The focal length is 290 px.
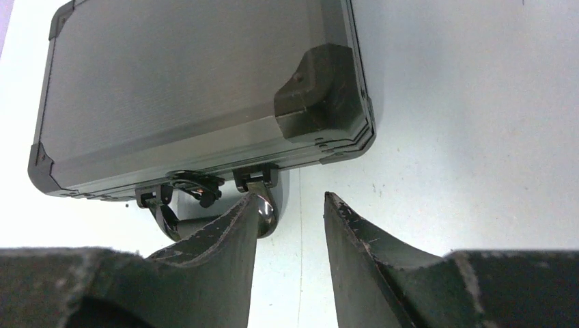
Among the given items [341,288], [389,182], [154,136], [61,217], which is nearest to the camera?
[341,288]

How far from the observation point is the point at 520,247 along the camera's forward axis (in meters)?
0.199

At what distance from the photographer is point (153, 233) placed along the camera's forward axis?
338 mm

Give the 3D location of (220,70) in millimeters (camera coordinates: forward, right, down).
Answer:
(204, -50, -66)

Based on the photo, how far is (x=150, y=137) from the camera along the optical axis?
22.1 centimetres

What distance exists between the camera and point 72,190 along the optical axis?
0.270 meters

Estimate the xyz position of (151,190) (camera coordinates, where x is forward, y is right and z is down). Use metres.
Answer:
(0.286, -0.138, 0.024)

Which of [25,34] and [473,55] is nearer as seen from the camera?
[473,55]

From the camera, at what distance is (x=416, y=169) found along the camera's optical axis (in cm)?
23.6

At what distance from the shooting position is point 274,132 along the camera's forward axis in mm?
184

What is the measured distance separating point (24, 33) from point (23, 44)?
0.026 metres

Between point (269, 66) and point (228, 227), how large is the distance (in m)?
0.124

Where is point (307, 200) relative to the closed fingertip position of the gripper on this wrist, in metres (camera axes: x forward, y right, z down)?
(0.120, 0.015, 0.015)

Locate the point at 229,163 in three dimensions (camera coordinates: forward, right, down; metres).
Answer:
(0.231, -0.049, -0.001)

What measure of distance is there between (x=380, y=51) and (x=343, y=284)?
23.0cm

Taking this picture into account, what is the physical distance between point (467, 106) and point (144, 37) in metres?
0.271

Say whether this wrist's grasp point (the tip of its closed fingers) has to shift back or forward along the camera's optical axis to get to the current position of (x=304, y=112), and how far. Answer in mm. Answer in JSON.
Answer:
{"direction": "forward", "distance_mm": 22}

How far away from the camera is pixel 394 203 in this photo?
23.8 cm

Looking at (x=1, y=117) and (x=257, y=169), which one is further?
(x=1, y=117)

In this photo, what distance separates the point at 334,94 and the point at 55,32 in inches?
13.14

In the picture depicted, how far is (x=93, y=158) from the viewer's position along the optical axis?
0.244 metres

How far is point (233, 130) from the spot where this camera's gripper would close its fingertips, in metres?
0.069

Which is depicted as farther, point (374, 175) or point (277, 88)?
point (374, 175)

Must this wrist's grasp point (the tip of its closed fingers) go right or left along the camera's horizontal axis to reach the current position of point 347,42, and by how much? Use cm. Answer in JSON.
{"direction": "right", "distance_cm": 3.4}

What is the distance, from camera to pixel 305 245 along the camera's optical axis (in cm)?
26.2

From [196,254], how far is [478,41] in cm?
26.7

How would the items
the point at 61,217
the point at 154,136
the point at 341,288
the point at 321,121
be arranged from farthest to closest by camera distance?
the point at 61,217 → the point at 154,136 → the point at 321,121 → the point at 341,288
